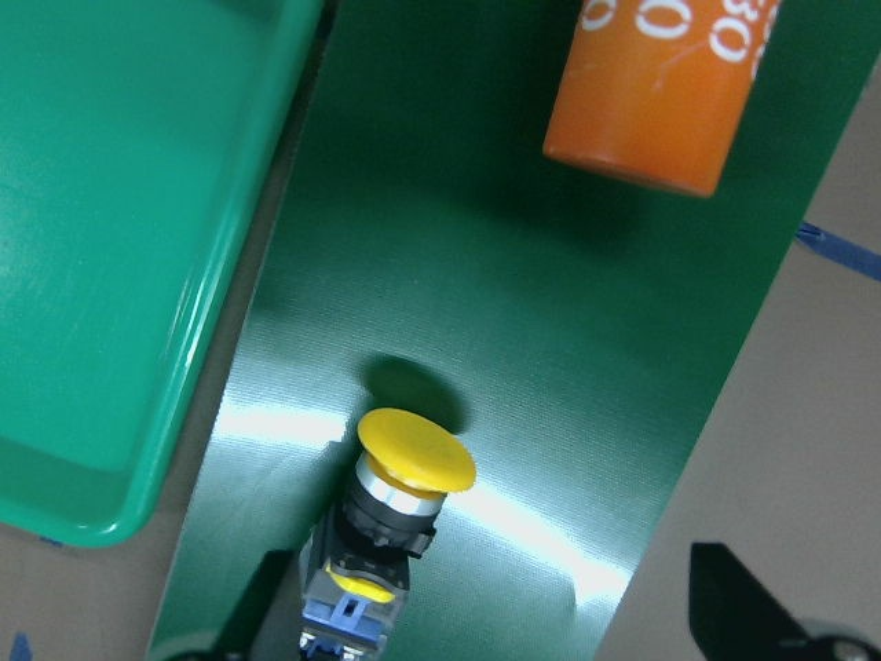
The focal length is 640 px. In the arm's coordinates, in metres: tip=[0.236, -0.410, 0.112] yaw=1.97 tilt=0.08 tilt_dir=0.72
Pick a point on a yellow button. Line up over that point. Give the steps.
Yellow button: pixel (415, 448)
Going straight down, the gripper lands at: (475, 476)
Gap right in the image ≈ -0.018 m
Gap up in the image ≈ 0.019 m
Image right, in the arm's axes = (cos(yaw), sin(yaw)) = (cos(1.97), sin(1.97)) = (-0.389, 0.921)
Image up, in the arm's axes = (-sin(yaw), cos(yaw)) = (-0.921, -0.389)
Move = gap right * image right + gap up * image up = -0.018 * (-0.389, 0.921) + 0.019 * (-0.921, -0.389) = (-0.010, -0.024) m
Goal = tip + move = (0.236, -0.410) + (-0.010, -0.024) = (0.226, -0.434) m
Distance to move = sqrt((-0.010)^2 + (-0.024)^2) = 0.026 m
Lined up before the move (within 0.02 m)? 0.026 >= 0.02, so no
